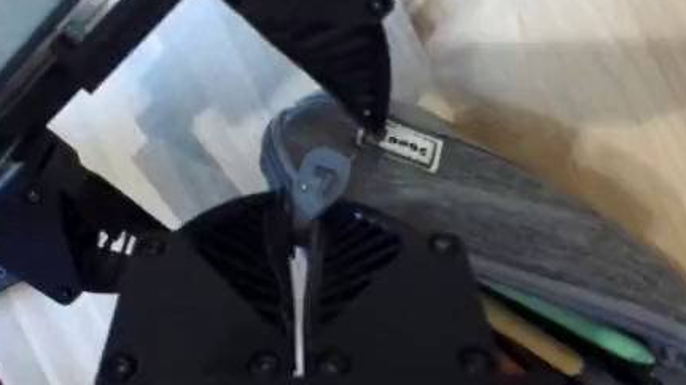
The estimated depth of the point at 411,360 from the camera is 4.6in.
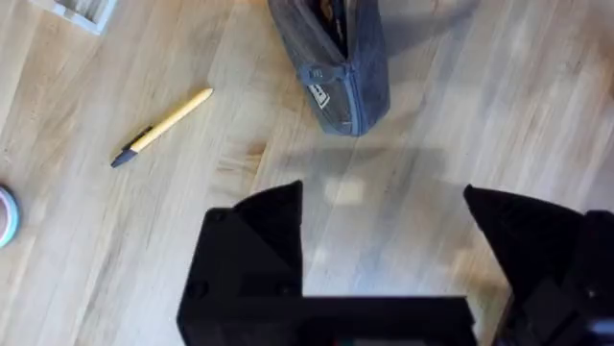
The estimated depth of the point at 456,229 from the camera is 14.3in.
